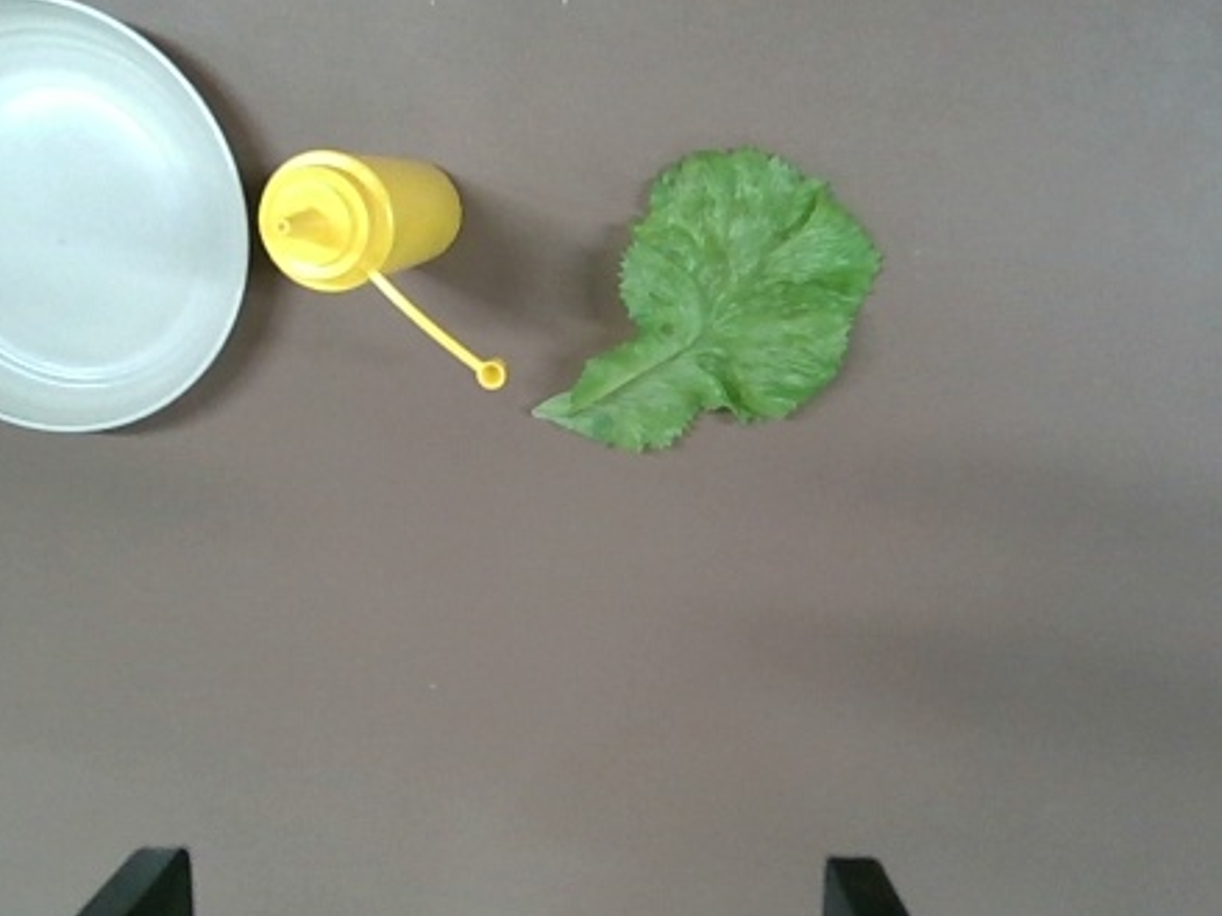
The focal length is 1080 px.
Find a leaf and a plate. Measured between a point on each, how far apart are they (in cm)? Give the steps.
Leaf: at (744, 274), depth ~ 49.3 cm
Plate: at (34, 185), depth ~ 50.7 cm
Gap in the image plane ~ 33.7 cm
Depth gap = 50.7 - 49.3 = 1.4 cm
Straight-line distance = sqrt(gap in the image plane**2 + depth gap**2) = sqrt(33.7**2 + 1.4**2) = 33.7 cm
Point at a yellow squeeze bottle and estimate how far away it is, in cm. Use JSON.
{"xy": [349, 221], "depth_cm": 36.1}
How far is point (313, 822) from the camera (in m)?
0.610
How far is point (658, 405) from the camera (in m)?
0.514
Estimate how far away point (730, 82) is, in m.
0.479
